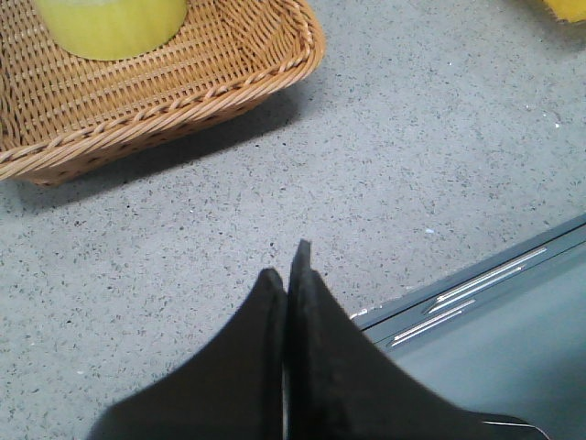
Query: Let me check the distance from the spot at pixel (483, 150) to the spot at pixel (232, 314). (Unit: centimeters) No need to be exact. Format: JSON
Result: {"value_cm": 21}
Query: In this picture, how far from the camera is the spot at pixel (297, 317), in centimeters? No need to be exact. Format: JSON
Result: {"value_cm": 10}
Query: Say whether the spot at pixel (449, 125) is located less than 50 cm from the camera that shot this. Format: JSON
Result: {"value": true}
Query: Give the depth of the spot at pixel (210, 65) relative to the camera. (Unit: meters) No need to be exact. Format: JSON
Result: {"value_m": 0.35}
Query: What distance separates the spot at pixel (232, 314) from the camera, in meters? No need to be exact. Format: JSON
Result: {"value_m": 0.27}
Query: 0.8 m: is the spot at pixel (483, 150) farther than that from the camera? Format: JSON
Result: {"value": false}
